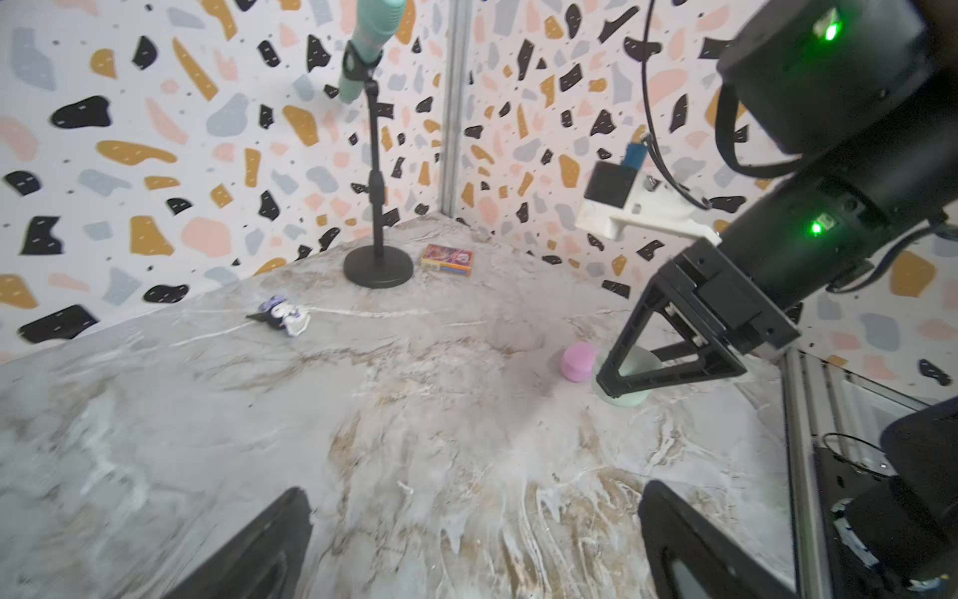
Operator: What is the forward (approach-axis) distance from the jaw tips to the pink case at pixel [578, 361] in meters? Round it. Return JSON.
Robot: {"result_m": 0.29}
Operator: how far left or right do the fingers have to go to be in line with the pink case at pixel [578, 361]
(Unit: meters) Round it. Return JSON. Use signs: + is right.
Robot: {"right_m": 0.14}
